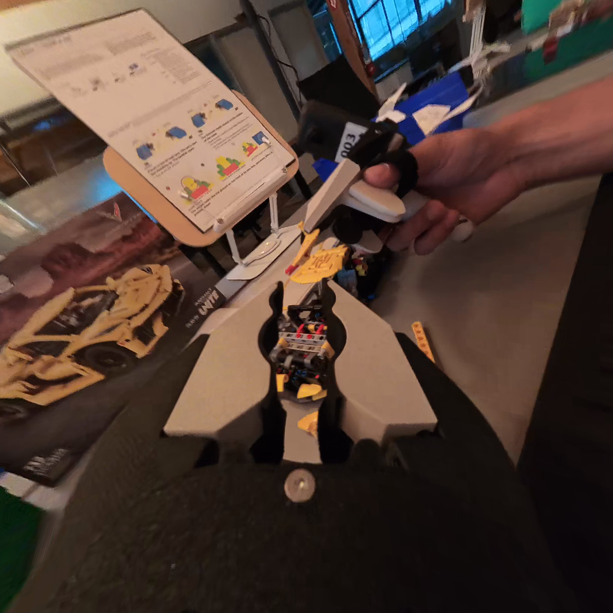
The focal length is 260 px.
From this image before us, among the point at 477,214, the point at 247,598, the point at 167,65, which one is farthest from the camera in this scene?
the point at 167,65

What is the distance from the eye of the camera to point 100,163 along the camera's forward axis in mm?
3313

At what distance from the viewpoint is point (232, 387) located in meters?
0.074

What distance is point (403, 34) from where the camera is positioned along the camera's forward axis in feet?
15.391

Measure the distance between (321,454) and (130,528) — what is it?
176 millimetres

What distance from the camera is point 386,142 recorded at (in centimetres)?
20.0

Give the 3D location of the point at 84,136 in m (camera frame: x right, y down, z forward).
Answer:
(-2.788, -2.139, 3.229)

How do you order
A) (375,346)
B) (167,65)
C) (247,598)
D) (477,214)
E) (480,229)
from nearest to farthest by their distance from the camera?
(247,598) < (375,346) < (477,214) < (480,229) < (167,65)

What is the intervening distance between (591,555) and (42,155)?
4.699 metres

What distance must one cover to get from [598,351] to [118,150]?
2.173ft

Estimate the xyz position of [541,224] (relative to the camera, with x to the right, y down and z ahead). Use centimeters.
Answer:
(22.9, -8.0, 25.0)

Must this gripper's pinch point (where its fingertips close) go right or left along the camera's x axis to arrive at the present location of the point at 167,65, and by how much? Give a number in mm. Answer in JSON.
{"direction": "left", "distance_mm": 287}

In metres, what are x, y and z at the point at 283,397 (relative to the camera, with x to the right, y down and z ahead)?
(-0.022, 0.091, 0.257)

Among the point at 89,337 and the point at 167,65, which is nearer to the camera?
the point at 89,337

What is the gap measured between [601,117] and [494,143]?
7.0 cm

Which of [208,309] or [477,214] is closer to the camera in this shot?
[477,214]

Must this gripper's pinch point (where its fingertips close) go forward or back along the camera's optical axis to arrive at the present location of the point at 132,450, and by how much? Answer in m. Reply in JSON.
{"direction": "back", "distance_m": 0.094}

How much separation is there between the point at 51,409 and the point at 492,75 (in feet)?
4.375

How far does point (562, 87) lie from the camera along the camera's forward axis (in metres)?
0.456

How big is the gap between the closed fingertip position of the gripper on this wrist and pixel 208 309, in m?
0.427

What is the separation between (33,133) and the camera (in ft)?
9.578

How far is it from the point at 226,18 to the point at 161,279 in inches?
202.96

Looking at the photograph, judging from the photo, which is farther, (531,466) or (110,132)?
(110,132)

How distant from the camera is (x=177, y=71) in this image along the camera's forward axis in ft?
1.750

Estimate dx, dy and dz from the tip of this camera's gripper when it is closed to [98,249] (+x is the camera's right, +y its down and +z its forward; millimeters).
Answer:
(-331, -77, 258)

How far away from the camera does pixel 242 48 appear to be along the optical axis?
3.840 metres

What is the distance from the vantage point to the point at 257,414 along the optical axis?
0.223 feet
